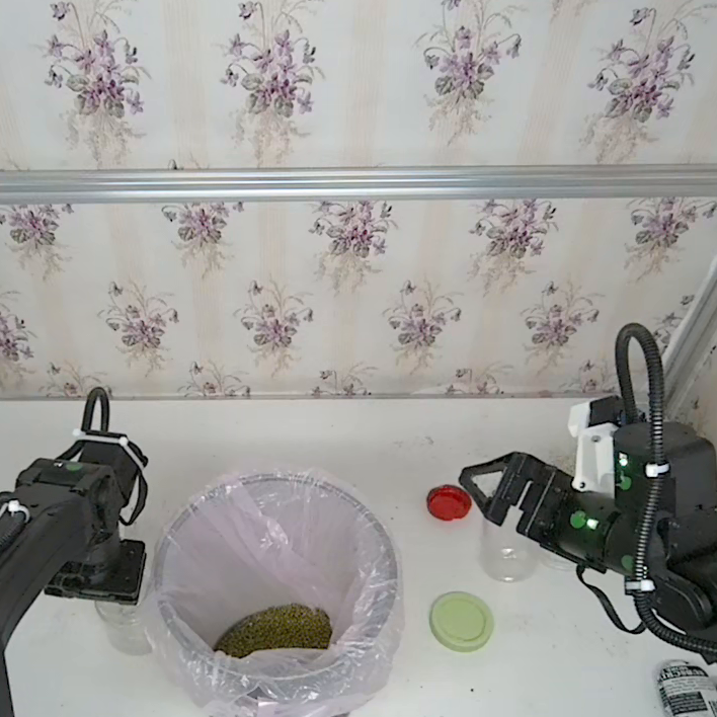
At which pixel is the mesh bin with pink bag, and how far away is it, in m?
(275, 608), 0.952 m
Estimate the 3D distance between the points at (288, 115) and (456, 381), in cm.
52.5
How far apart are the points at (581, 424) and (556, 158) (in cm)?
49.9
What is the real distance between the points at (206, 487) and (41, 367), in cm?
58.8
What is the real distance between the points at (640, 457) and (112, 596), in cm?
54.3
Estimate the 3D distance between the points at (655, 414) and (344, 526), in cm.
34.3
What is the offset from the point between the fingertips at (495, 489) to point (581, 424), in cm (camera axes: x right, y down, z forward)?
5.7, -6.0, -7.4
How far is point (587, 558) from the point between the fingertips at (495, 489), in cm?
14.3
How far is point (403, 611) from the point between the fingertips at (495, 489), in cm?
15.5
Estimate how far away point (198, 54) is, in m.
0.875
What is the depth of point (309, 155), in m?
0.969
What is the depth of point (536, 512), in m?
0.631
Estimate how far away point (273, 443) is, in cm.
119.2
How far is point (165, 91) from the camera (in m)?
0.911
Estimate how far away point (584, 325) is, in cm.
118.4
